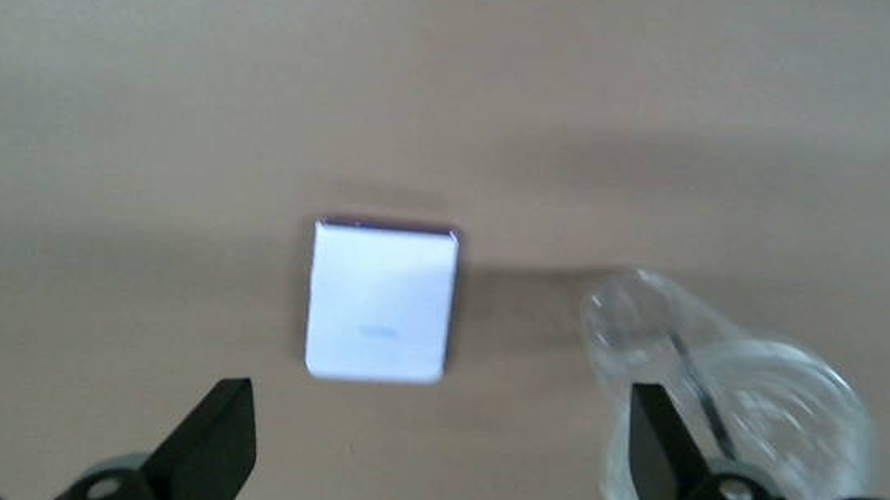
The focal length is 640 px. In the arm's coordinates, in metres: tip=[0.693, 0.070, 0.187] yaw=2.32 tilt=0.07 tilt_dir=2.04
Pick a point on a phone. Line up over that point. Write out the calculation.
Phone: pixel (380, 302)
Going straight down, the gripper lands at: (446, 227)
Error right in the image ≈ -0.037 m
Error up in the image ≈ -0.038 m
Image right, in the arm's axes = (cos(yaw), sin(yaw)) = (cos(2.32), sin(2.32)) = (-0.681, 0.732)
Image up, in the arm's axes = (-sin(yaw), cos(yaw)) = (-0.732, -0.681)
Move = error right · image right + error up · image up = -0.037 · (-0.681, 0.732) + (-0.038) · (-0.732, -0.681) = (0.053, -0.001) m
New position = tip + move = (0.693, 0.070) + (0.053, -0.001) = (0.746, 0.069) m
Distance to move = √(0.053² + (-0.001)²) = 0.053 m
Lined up before moving (within 0.02 m)? 0.053 ≥ 0.02, so no
